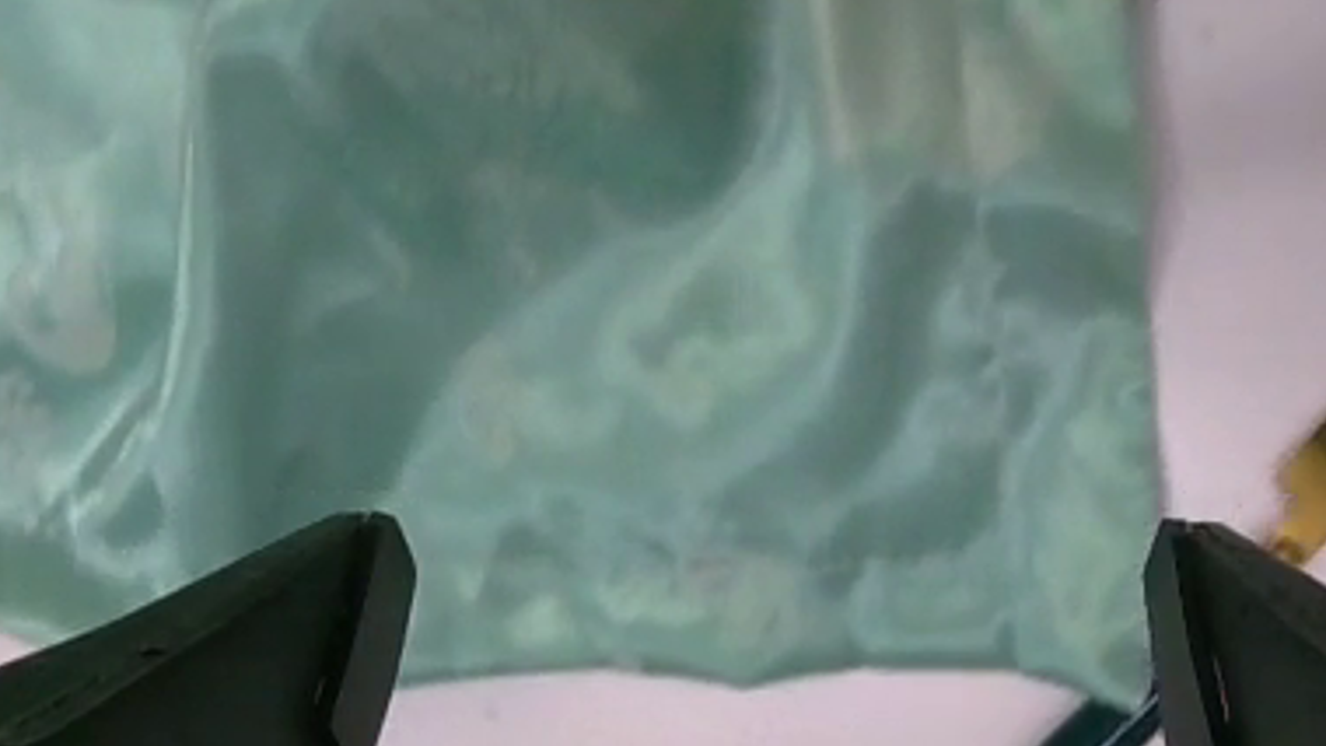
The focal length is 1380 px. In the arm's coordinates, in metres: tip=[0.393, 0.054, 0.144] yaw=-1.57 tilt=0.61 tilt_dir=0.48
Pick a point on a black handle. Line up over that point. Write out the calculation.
Black handle: pixel (1100, 733)
Spot straight below the gripper: (1005, 263)
Error right in the image ≈ 0.024 m
Error up in the image ≈ -0.099 m
Image right, in the arm's axes = (cos(yaw), sin(yaw)) = (cos(-1.57), sin(-1.57)) = (0.001, -1.000)
Image up, in the arm's axes = (-sin(yaw), cos(yaw)) = (1.000, 0.001)
Move = error right × image right + error up × image up = 0.024 × (0.001, -1.000) + (-0.099) × (1.000, 0.001) = (-0.099, -0.024) m
Goal = tip + move = (0.393, 0.054) + (-0.099, -0.024) = (0.294, 0.030) m
Distance to move = √((-0.099)² + (-0.024)²) = 0.102 m
Lined up before moving (within 0.02 m)? 0.102 ≥ 0.02, so no
